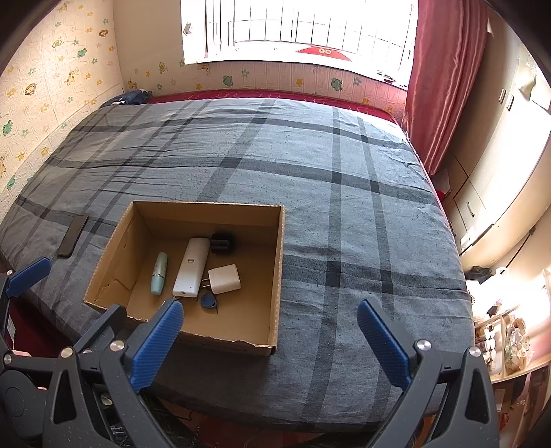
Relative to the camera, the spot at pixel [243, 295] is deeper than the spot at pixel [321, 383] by 91 millimetres.
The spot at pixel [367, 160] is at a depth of 627 millimetres.
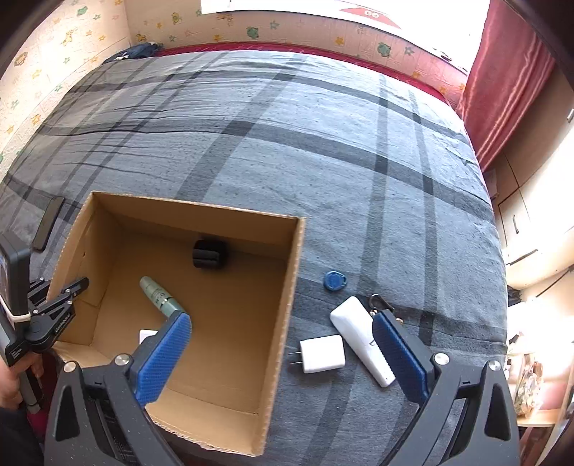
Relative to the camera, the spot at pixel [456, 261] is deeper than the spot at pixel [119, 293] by 46 millimetres.
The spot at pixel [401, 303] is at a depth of 287 millimetres.
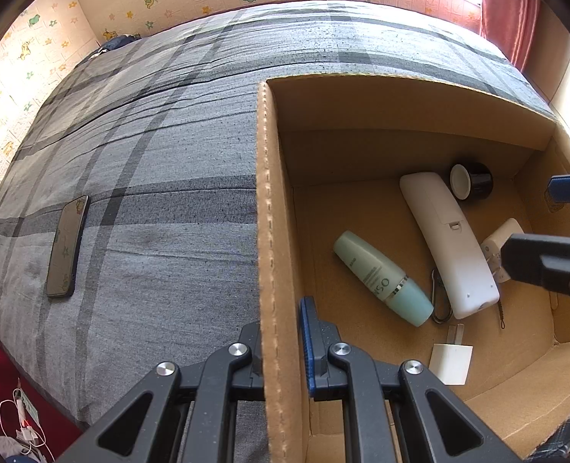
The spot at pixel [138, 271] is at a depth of 194 millimetres.
